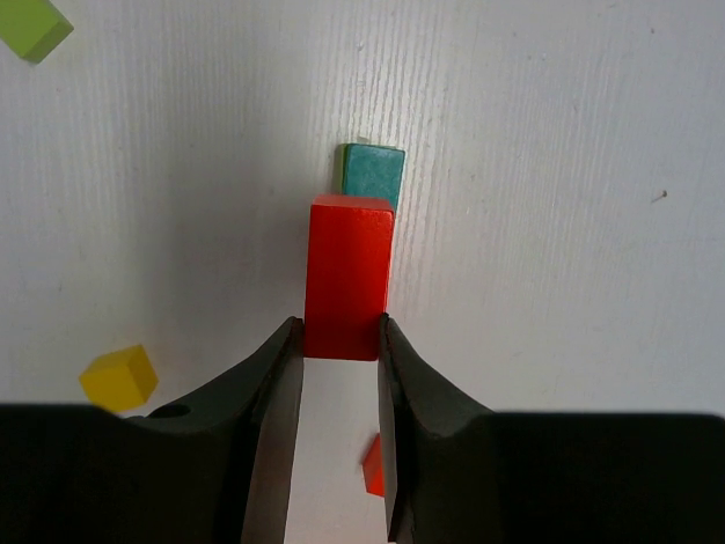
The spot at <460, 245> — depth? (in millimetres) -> Roughly 256 mm
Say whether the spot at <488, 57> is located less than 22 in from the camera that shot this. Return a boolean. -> True
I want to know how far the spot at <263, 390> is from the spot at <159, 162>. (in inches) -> Roughly 7.1 in
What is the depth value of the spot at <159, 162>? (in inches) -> Roughly 8.9 in
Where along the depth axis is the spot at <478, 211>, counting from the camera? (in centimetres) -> Roughly 25.2 cm
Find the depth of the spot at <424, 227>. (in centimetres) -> Roughly 25.1 cm
